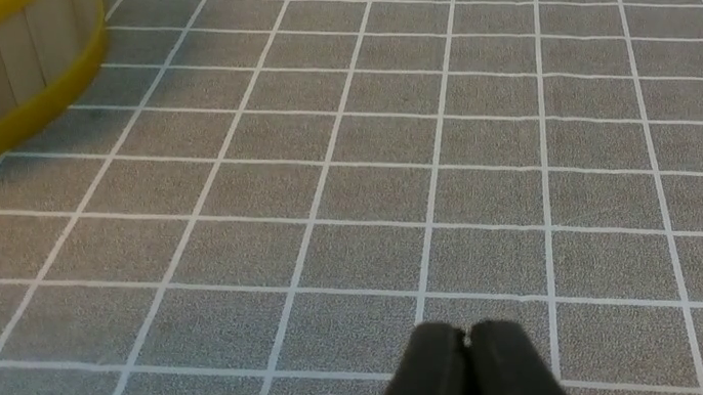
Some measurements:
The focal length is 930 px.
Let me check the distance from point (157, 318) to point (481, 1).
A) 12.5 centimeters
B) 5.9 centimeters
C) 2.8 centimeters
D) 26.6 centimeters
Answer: D
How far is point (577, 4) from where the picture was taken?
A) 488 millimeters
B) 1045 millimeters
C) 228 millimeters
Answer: A
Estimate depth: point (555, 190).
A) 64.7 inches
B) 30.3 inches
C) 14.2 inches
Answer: C
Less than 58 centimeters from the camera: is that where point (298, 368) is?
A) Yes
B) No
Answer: A
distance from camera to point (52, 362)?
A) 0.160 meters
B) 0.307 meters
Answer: B
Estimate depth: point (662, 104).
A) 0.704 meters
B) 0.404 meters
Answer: B
